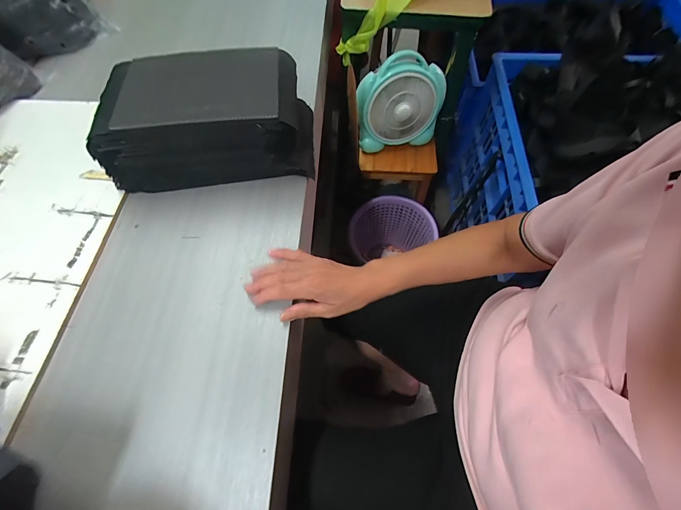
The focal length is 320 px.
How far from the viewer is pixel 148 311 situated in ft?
1.436

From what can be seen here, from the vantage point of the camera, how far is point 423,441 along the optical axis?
48.4 centimetres

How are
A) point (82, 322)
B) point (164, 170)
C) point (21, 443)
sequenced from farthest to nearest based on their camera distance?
point (164, 170) → point (82, 322) → point (21, 443)

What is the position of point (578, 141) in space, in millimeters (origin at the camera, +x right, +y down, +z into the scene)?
(534, -255, 723)

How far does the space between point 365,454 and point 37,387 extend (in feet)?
1.425

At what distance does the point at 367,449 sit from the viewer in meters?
0.488

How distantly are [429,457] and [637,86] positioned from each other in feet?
2.903

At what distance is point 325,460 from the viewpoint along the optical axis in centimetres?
47.3

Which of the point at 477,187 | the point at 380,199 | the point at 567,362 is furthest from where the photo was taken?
the point at 380,199

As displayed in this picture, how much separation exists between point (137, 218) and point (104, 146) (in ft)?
0.358

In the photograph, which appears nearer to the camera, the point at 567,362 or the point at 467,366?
the point at 567,362

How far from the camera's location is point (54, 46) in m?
0.650

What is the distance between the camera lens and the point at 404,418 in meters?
0.990

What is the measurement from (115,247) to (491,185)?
848 mm

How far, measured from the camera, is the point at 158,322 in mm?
430

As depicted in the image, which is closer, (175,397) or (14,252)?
(175,397)

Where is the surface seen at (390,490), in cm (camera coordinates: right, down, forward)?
(6.9, 32.4, 44.3)

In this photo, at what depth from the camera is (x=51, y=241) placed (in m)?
0.468

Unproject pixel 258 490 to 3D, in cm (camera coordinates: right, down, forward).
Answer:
(-8.5, 24.5, 33.6)

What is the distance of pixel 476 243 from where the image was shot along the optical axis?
1.417 ft

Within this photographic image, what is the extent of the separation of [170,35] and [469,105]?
2.938ft

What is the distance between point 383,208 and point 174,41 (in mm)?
786

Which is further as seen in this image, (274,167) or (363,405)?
(363,405)
